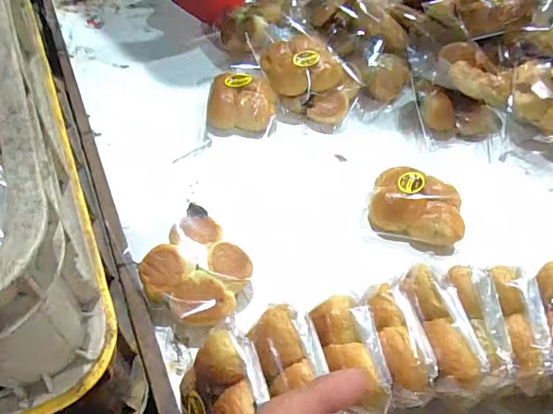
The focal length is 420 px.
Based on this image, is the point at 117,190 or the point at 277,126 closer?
the point at 117,190

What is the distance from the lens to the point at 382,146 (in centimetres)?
61.2

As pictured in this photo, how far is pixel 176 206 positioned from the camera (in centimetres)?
53.0

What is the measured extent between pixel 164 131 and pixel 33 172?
0.427 m

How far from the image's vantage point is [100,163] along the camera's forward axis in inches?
22.54

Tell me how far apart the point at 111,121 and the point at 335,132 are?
0.337 metres

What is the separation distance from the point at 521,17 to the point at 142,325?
2.347 ft

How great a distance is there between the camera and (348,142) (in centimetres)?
61.6

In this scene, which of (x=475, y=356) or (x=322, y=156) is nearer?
(x=475, y=356)

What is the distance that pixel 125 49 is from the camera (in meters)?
0.753

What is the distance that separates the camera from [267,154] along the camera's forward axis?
0.598 metres

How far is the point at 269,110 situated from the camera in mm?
612

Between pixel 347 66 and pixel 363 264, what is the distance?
305mm

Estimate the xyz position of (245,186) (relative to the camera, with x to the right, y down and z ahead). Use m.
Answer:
(-0.042, -0.028, 0.564)

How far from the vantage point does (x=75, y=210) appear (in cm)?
35.2

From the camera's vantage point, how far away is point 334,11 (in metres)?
0.711

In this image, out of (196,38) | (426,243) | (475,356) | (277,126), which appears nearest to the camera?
(475,356)

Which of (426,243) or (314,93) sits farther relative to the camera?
(314,93)

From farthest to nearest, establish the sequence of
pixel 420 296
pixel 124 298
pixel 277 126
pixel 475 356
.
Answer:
pixel 277 126, pixel 124 298, pixel 420 296, pixel 475 356

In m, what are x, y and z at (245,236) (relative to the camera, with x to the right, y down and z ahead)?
(-0.038, 0.036, 0.514)

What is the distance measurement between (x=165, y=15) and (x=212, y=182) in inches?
18.20

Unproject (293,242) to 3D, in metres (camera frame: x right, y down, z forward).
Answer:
(0.021, 0.045, 0.522)

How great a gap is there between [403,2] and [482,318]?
579mm
